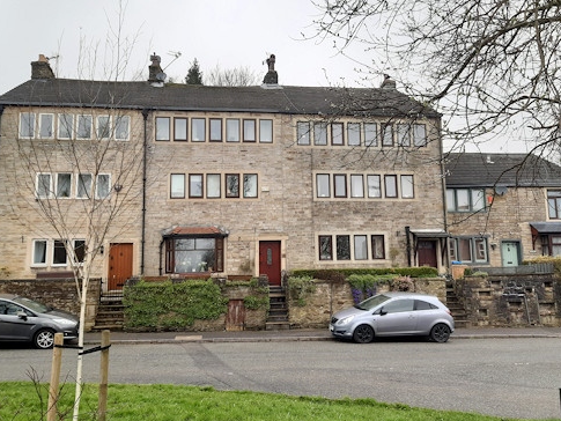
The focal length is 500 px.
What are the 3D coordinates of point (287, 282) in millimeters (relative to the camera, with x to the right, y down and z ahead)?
(280, 2844, 19734)

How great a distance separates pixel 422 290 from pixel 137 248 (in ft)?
42.1

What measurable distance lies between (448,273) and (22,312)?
62.8ft

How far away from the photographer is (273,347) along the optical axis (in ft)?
48.8

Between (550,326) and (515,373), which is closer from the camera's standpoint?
(515,373)

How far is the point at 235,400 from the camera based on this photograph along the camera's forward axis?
7.29m

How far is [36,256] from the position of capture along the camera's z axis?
903 inches

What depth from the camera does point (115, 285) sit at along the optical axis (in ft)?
76.7

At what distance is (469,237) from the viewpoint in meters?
26.4

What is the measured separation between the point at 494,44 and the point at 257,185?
19.1m

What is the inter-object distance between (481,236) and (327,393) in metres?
20.3

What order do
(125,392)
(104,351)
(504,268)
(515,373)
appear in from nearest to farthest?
(104,351) < (125,392) < (515,373) < (504,268)

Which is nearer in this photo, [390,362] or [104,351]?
[104,351]

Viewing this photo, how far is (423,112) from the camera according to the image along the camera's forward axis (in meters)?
6.38

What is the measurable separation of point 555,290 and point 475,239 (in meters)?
6.34

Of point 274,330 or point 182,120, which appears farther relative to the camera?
point 182,120

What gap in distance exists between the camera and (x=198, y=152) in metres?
24.3

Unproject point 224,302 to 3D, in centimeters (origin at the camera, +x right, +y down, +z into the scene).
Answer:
(-208, 346, 1898)

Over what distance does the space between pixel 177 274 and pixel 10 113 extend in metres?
10.6

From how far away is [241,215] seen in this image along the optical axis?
2418 centimetres

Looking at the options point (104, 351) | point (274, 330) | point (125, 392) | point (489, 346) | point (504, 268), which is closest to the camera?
point (104, 351)

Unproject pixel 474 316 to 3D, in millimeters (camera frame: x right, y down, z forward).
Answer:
(7868, 4283, 20052)

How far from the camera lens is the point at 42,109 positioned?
2300 cm
